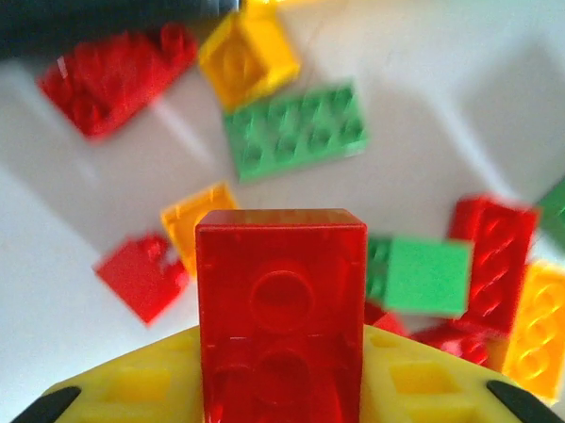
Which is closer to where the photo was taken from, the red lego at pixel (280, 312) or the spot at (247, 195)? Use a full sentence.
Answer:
For the red lego at pixel (280, 312) versus the spot at (247, 195), closer to the camera is the red lego at pixel (280, 312).
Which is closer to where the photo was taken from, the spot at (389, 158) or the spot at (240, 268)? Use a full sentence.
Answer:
For the spot at (389, 158) versus the spot at (240, 268), closer to the camera is the spot at (240, 268).
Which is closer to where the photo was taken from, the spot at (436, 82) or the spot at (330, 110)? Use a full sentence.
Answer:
For the spot at (436, 82) versus the spot at (330, 110), closer to the camera is the spot at (330, 110).
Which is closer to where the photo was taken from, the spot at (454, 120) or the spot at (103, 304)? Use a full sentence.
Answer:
For the spot at (454, 120) versus the spot at (103, 304), closer to the camera is the spot at (103, 304).
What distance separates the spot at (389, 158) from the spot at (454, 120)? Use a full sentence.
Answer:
The distance from the spot at (389, 158) to the spot at (454, 120) is 4.4cm.
